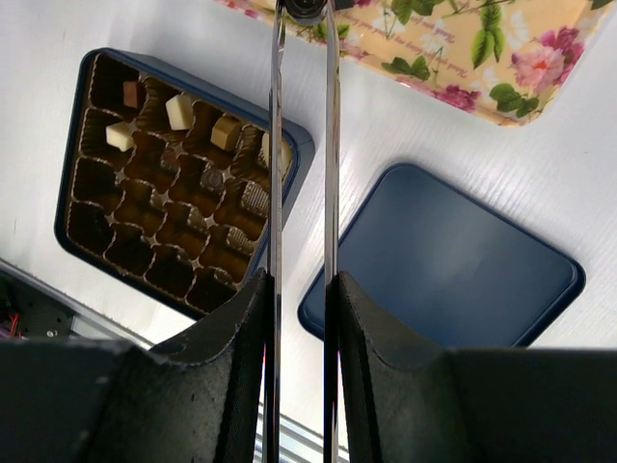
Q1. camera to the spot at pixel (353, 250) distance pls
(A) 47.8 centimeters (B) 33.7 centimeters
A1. (B) 33.7 centimeters

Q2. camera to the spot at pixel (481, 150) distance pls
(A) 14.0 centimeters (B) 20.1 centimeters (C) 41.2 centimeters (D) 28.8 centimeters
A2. (D) 28.8 centimeters

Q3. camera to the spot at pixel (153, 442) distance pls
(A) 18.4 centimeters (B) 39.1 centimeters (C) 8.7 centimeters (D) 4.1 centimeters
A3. (D) 4.1 centimeters

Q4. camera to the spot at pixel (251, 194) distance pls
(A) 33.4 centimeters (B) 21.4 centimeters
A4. (A) 33.4 centimeters

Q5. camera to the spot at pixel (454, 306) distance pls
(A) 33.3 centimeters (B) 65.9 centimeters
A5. (A) 33.3 centimeters

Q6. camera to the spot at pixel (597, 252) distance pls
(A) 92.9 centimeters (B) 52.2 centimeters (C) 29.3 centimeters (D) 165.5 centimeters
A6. (C) 29.3 centimeters

